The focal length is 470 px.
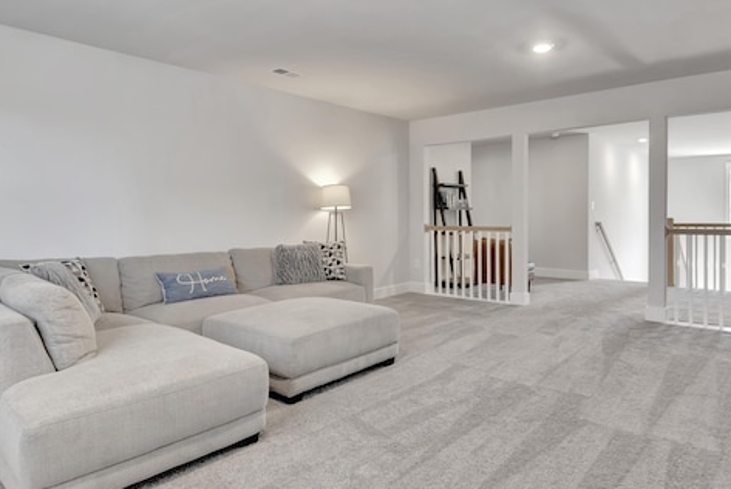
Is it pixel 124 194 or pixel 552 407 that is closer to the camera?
pixel 552 407

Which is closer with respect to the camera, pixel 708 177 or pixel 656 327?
pixel 656 327

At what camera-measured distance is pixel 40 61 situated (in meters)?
3.63

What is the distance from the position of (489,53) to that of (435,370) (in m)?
2.50

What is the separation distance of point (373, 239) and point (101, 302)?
130 inches

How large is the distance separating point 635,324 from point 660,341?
2.11 ft

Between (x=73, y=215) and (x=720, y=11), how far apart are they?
15.5ft

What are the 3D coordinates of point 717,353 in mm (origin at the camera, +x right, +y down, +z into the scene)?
(2752, 850, 3467)

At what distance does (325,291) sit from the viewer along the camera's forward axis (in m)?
4.35

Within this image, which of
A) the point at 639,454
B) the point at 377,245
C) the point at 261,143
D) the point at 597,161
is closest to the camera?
the point at 639,454

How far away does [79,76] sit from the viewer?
3795 millimetres

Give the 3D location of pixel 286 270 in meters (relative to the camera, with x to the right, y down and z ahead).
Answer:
(-0.73, 0.24, 4.63)

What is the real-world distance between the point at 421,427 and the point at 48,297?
70.2 inches

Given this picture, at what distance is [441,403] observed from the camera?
272 centimetres

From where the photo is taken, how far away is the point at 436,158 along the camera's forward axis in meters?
7.07

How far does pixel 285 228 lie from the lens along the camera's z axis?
519 centimetres

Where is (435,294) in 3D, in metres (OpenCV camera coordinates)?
(0.97, 0.68, 6.42)

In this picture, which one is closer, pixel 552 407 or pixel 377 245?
pixel 552 407

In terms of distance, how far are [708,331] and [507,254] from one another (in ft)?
7.71

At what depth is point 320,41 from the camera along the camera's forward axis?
3553 mm

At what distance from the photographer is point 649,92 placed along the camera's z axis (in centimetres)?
443

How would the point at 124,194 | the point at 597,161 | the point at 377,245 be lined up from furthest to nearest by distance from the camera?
the point at 597,161 > the point at 377,245 > the point at 124,194

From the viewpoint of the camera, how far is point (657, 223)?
14.5 ft
